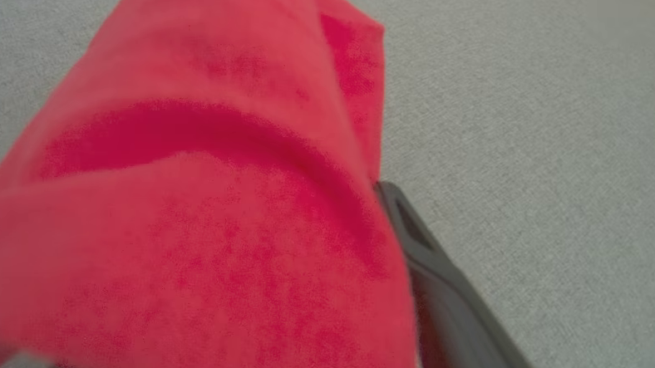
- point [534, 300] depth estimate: 21.1 cm
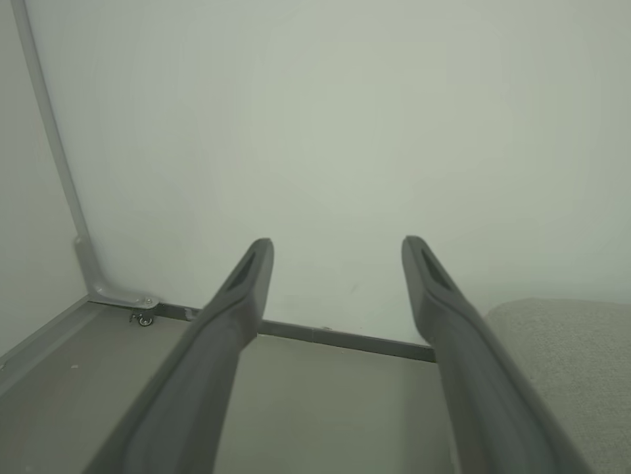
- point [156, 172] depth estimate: 79.7 cm
